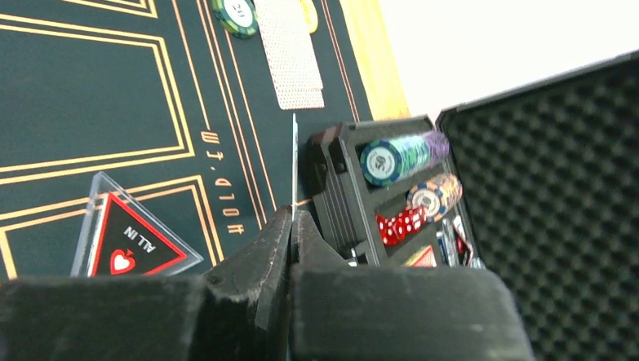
How far away from the viewer does the open chip case at (357, 192) sit (mm)? It's roughly 258mm from the lens.
Find out if the spot at pixel (410, 67) is farther than 700mm from the camera
(yes/no) no
Is the spot at pixel (110, 136) more distant from the camera than 140mm? (yes/no) yes
Looking at this photo, is the spot at pixel (420, 155) farther from the camera than the spot at pixel (435, 356)? (yes/no) yes
depth of the spot at pixel (250, 37)
Give it in mm. About 280mm.
